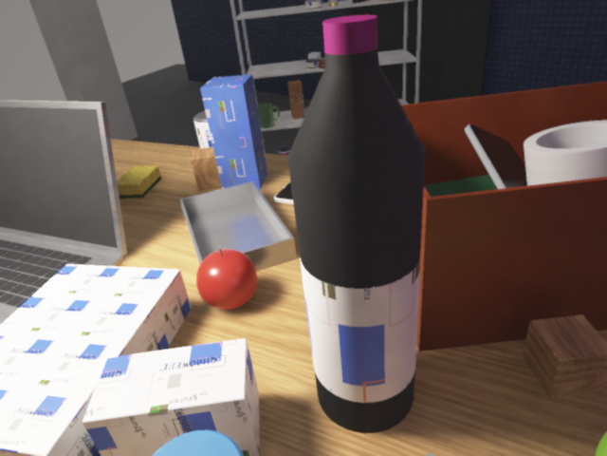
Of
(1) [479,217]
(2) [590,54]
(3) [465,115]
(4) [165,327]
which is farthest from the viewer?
(2) [590,54]

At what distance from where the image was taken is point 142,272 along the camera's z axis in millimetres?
499

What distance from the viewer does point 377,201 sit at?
0.254m

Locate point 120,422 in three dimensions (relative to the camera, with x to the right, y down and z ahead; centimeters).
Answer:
(-13.4, 14.2, 32.1)

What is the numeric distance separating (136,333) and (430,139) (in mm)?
435

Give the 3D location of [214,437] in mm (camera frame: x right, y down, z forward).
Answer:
(-53, 126, 263)

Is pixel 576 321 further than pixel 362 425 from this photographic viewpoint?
Yes

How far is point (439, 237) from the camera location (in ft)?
1.202

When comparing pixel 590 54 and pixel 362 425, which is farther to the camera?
pixel 590 54

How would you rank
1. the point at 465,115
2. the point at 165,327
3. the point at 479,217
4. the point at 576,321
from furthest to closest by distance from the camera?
1. the point at 465,115
2. the point at 165,327
3. the point at 576,321
4. the point at 479,217

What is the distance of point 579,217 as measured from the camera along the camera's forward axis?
364 mm

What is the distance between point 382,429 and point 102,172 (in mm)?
474

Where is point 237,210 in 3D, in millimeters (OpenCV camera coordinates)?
(-109, -29, 724)

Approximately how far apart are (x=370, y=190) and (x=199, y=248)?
432mm

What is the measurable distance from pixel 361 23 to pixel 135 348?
1.136 ft

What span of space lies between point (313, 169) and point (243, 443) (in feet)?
0.756

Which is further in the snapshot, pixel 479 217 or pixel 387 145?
pixel 479 217

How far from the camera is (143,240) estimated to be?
67.6 centimetres

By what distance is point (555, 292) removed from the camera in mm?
405

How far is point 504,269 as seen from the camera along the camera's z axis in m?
0.388

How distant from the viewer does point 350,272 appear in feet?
0.921

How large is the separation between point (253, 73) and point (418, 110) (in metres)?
1.930

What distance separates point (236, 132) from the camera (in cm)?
73.5
